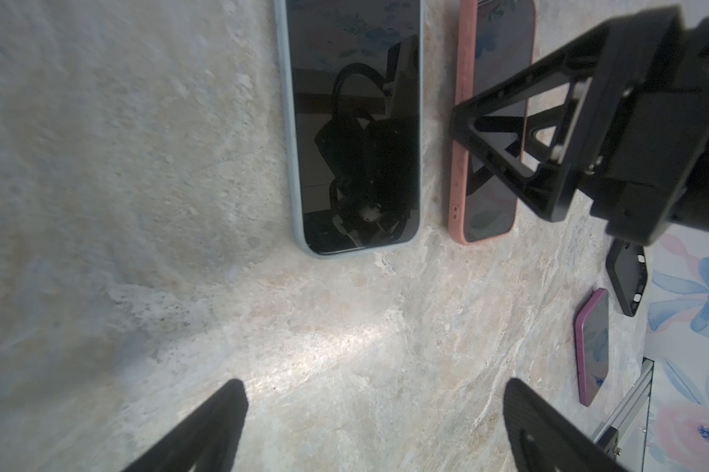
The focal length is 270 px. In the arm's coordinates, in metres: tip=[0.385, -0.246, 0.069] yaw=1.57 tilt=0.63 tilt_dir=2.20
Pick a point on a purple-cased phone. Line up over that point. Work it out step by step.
Purple-cased phone: pixel (594, 346)
Spot straight below the gripper: (317, 331)
Gap right in the image ≈ 0.360 m
Gap up in the image ≈ -0.103 m
Image right, in the arm's axes = (cos(yaw), sin(yaw)) = (cos(1.57), sin(1.57)) = (0.001, 1.000)
Image up, in the arm's axes = (-sin(yaw), cos(yaw)) = (-1.000, 0.001)
Move = gap right · image right + gap up · image up = 0.360 · (0.001, 1.000) + (-0.103) · (-1.000, 0.001) = (0.103, 0.360) m
New position = tip + move = (0.385, -0.246) + (0.103, 0.360) = (0.488, 0.114) m
Distance to move = √(0.103² + 0.360²) = 0.374 m
Lined up to begin with (within 0.02 m)? 0.374 ≥ 0.02, so no
